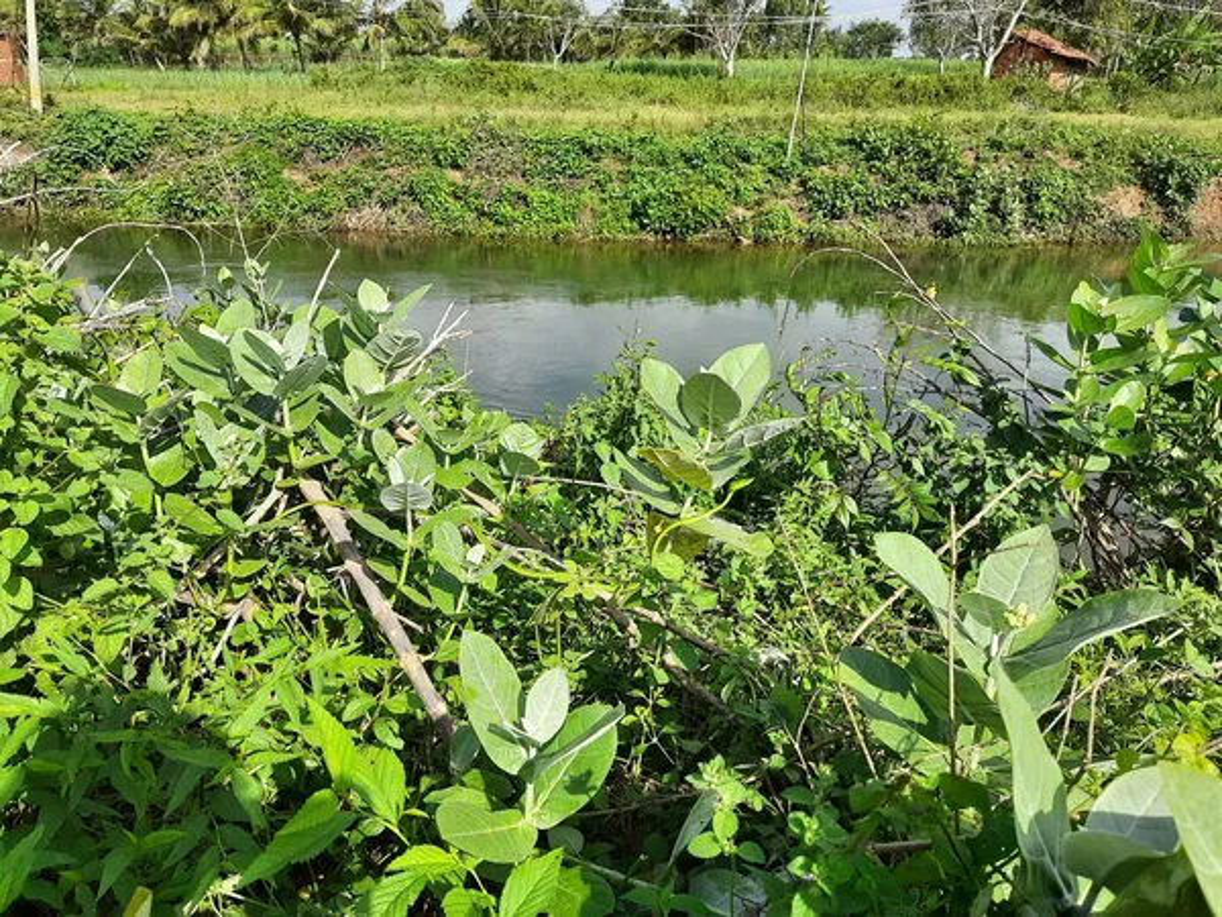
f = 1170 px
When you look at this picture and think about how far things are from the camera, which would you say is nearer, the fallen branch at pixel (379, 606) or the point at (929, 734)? It's the point at (929, 734).
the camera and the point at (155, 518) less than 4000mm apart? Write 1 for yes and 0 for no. 1
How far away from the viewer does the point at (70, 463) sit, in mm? 3440mm or so.
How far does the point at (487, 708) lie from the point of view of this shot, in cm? The depth is 239.5cm.
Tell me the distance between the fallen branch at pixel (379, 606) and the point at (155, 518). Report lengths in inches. Roughly 28.8in in a straight line.
